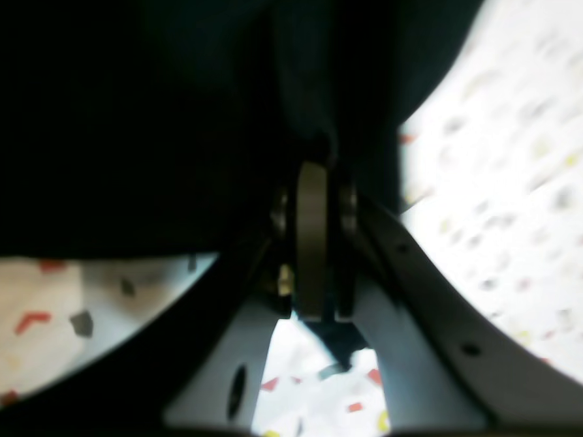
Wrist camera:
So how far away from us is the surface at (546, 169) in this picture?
about 191 mm

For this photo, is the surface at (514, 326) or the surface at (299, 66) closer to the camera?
the surface at (299, 66)

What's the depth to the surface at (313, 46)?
about 136 mm

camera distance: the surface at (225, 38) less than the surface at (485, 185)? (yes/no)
yes

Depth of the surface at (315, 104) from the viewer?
about 141 mm

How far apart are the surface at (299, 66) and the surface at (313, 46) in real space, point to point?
about 9 mm

